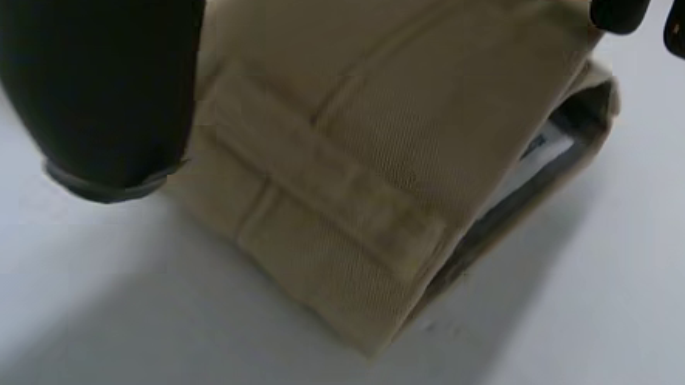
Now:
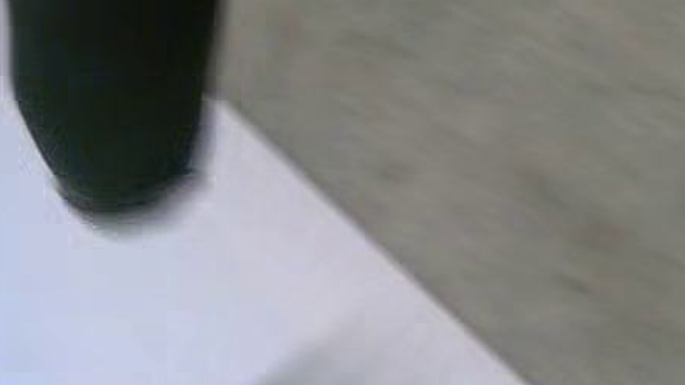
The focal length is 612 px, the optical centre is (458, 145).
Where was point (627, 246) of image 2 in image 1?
out of view
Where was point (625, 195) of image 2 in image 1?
out of view
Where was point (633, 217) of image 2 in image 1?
out of view
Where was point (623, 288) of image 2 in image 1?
out of view
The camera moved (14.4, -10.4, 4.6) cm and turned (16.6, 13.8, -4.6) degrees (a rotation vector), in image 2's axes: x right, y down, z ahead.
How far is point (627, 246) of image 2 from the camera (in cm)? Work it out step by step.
In image 1: out of view, so can't triangulate
Depth by eye ≈ 55.3 cm
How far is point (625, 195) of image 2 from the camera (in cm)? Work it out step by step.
In image 1: out of view, so can't triangulate
Depth by eye ≈ 54.9 cm
